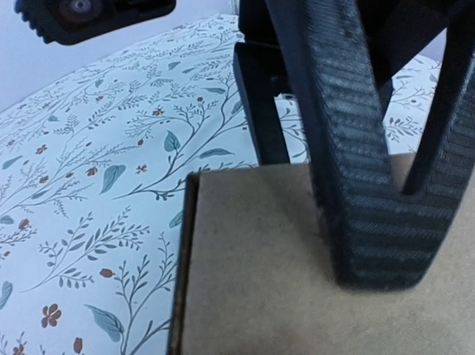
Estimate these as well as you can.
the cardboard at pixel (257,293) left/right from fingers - 4 mm to the right
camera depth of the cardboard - 36 mm
